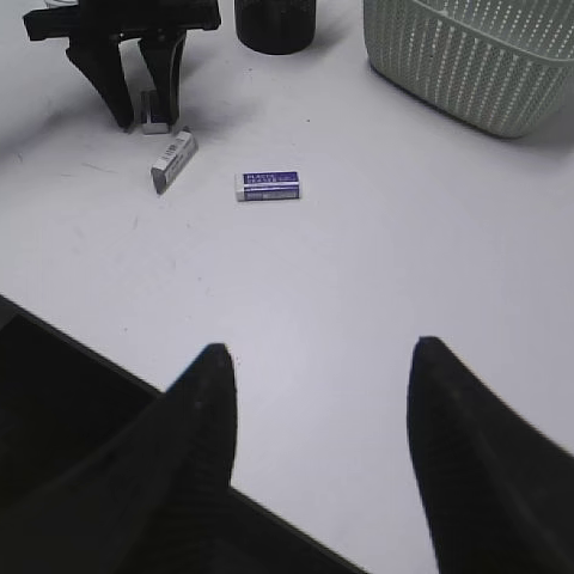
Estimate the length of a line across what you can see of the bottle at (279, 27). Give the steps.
Real span ~ 7.3 cm
Opposite edges: (237, 27), (315, 27)
Apparent span = 315 - 237 = 78 px
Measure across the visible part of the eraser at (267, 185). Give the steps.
Real span ~ 4.8 cm
Opposite edges: (235, 187), (300, 184)
Apparent span = sqrt((300 - 235)**2 + (187 - 184)**2) = 65 px
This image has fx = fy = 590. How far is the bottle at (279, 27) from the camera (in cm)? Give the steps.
Depth = focal length * real span / apparent span = 590 * 7.3 / 78 = 55.2 cm
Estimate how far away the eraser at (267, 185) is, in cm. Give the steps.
Depth = focal length * real span / apparent span = 590 * 4.8 / 65 = 43.6 cm
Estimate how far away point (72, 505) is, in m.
0.07
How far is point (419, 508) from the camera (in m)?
0.32
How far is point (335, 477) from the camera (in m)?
0.32
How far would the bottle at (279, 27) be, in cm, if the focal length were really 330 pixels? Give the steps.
Depth = focal length * real span / apparent span = 330 * 7.3 / 78 = 30.9 cm
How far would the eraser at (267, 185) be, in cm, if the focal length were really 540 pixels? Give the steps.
Depth = focal length * real span / apparent span = 540 * 4.8 / 65 = 39.9 cm
